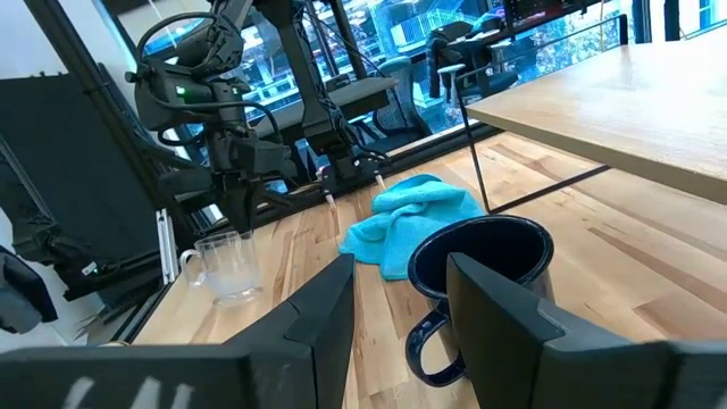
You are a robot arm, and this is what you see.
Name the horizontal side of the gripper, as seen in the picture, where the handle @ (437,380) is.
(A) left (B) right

B

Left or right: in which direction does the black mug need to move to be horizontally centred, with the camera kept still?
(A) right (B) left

B

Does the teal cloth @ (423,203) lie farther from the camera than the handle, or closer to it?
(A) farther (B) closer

A

